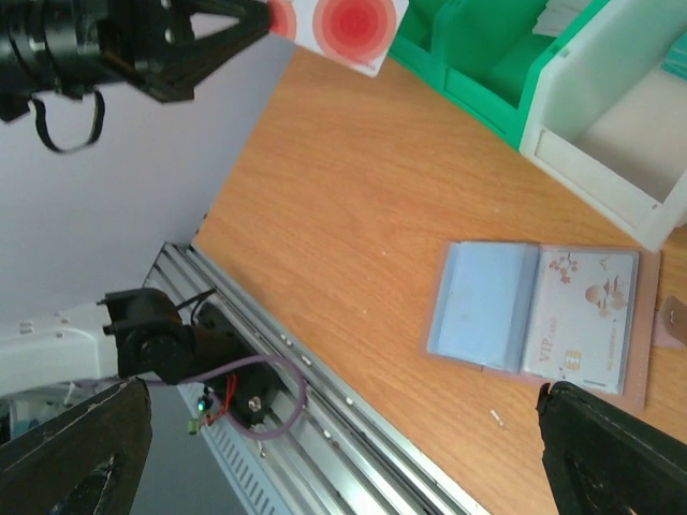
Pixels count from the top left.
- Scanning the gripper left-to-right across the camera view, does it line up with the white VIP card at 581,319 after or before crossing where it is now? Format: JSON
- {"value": "after"}
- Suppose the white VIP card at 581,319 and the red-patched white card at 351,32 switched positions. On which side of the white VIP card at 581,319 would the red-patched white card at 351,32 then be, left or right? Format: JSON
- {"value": "right"}
